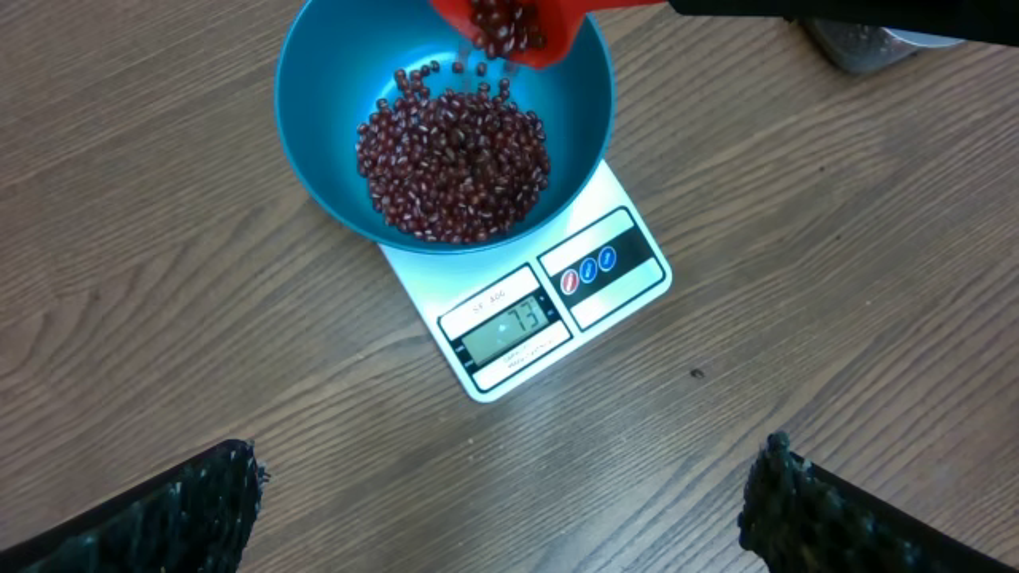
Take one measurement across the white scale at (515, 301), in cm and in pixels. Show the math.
Physical size ≈ 15.1 cm
Edge pixels: (430, 328), (634, 207)
Apparent size = √((634 − 430)² + (328 − 207)²) = 237 px
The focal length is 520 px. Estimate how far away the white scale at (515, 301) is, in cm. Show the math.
Distance from the camera = focal length × physical size ÷ apparent size = 520 × 15.1 ÷ 237 = 33.1 cm
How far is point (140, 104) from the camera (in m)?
0.35
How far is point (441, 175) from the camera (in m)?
0.30
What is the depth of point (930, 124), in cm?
37.9
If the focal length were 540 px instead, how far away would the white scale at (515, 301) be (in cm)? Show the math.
Distance from the camera = focal length × physical size ÷ apparent size = 540 × 15.1 ÷ 237 = 34.4 cm
